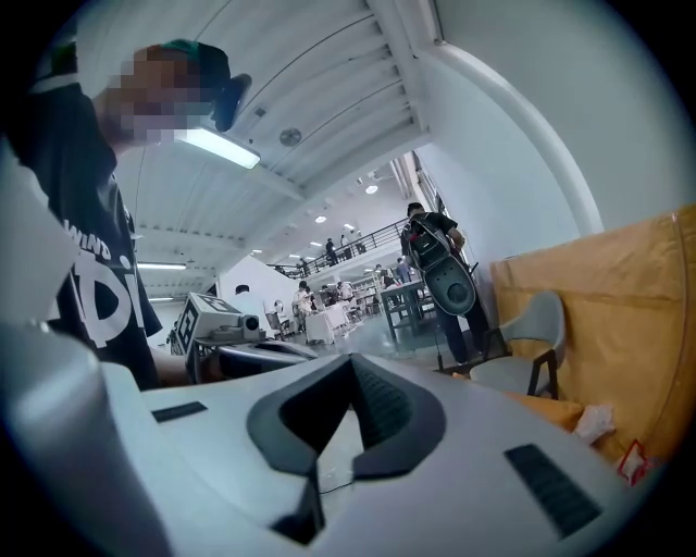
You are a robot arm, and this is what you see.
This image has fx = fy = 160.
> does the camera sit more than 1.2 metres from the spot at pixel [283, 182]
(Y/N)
Y
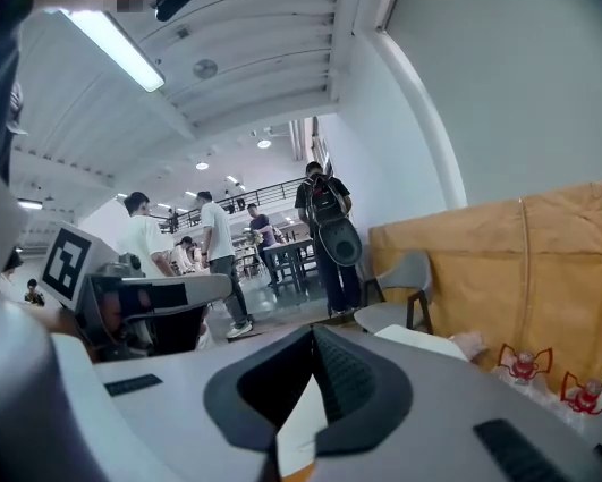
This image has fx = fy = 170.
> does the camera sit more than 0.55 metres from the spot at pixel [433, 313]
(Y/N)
Y
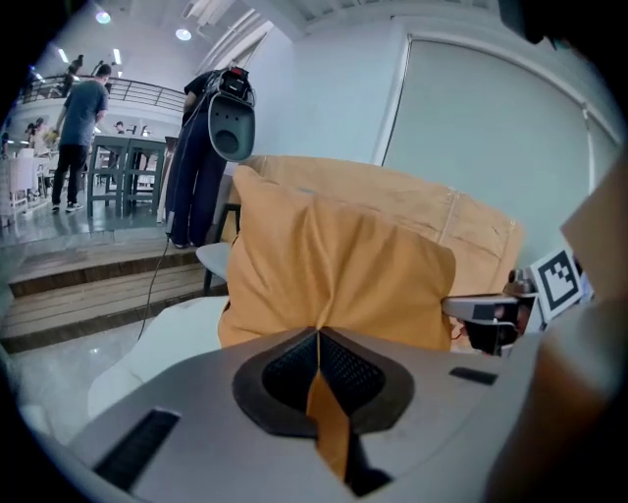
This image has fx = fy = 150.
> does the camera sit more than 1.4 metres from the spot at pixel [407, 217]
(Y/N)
N
